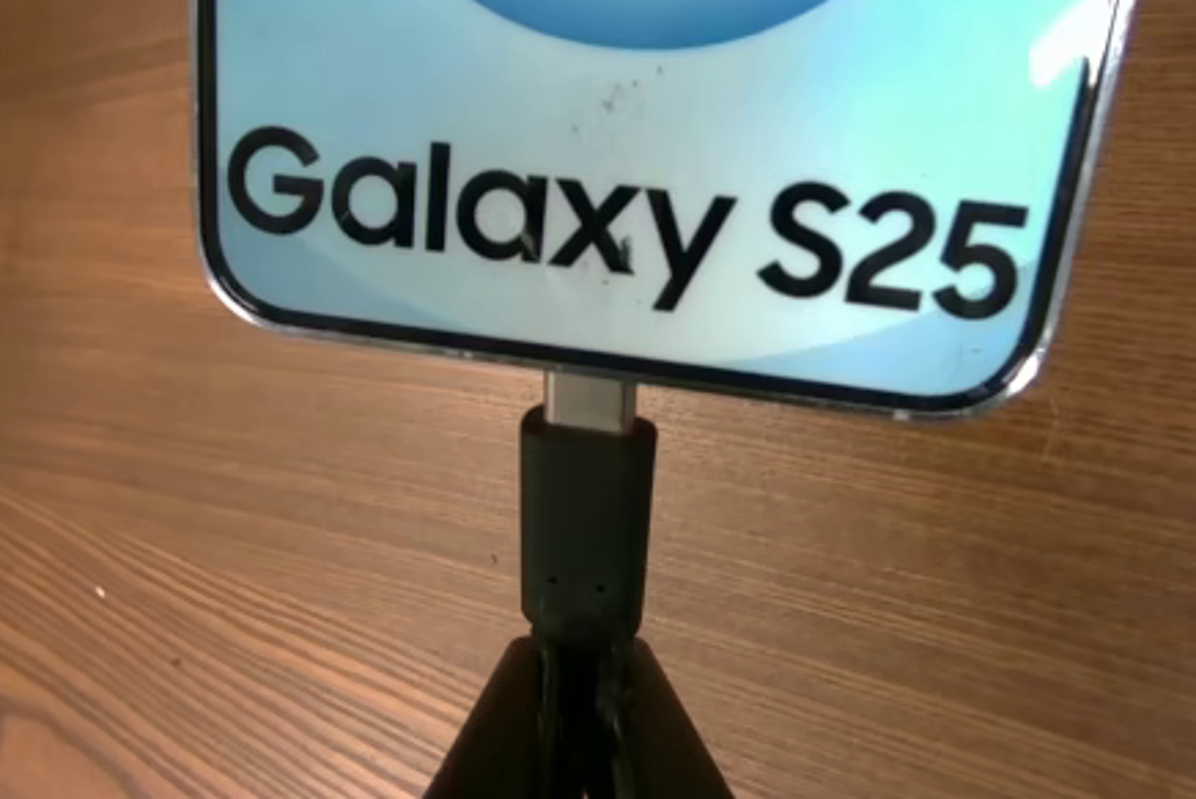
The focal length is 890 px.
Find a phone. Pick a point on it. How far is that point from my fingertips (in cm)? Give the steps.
Where the fingertips would meet: at (579, 678), depth: about 9.5 cm
Phone: at (654, 111), depth: about 6.9 cm
Ahead = object depth - fingertip depth = 6.9 - 9.5 = -2.6 cm
Right of the fingertips: about 0.6 cm
Down from the fingertips: about -5.3 cm
Distance = sqrt(ahead^2 + right^2 + down^2) = sqrt((-2.6)^2 + 0.6^2 + (-5.3)^2) = 5.9 cm
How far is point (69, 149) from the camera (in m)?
0.51
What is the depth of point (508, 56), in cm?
7.0
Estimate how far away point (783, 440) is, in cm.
29.0
